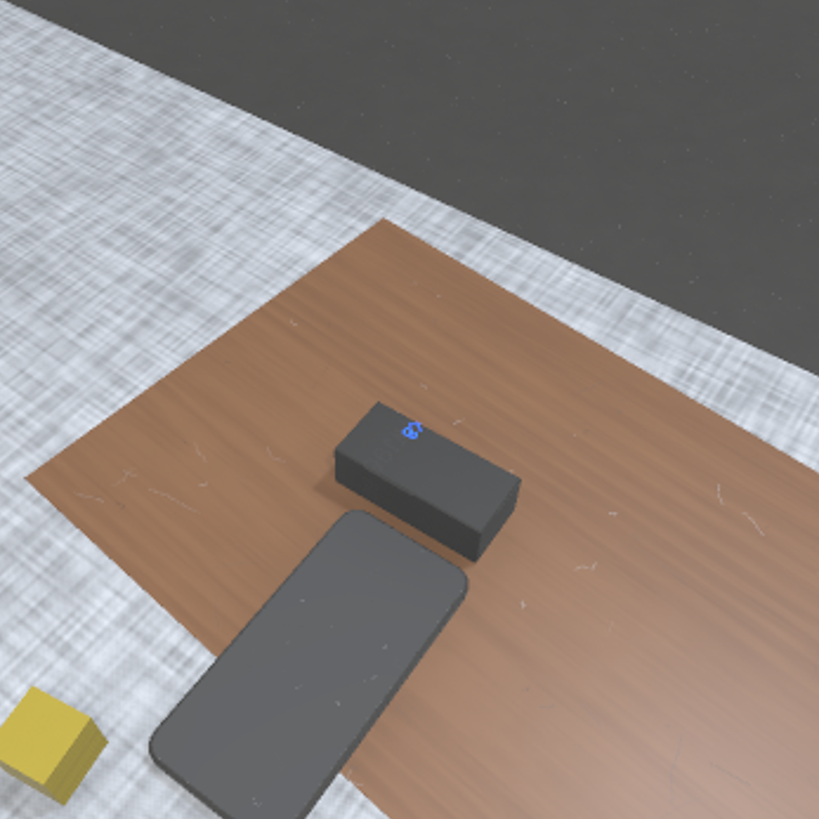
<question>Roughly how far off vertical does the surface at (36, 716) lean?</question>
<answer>90 degrees</answer>
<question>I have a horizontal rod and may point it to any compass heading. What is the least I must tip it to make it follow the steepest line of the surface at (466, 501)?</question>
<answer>0 degrees</answer>
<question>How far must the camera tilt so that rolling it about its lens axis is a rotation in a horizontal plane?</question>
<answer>39 degrees</answer>
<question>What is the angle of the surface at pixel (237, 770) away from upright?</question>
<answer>90 degrees</answer>
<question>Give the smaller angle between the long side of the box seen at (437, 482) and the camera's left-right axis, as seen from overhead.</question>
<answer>34 degrees</answer>
